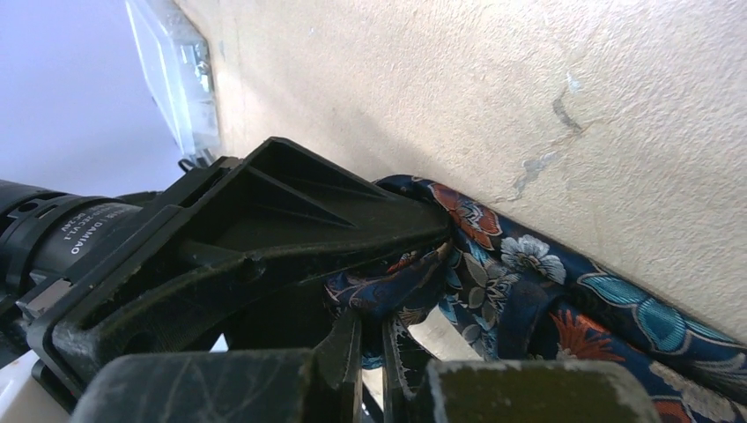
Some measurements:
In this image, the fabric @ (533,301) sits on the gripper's right.
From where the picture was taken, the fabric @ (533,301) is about 12.2 cm away.
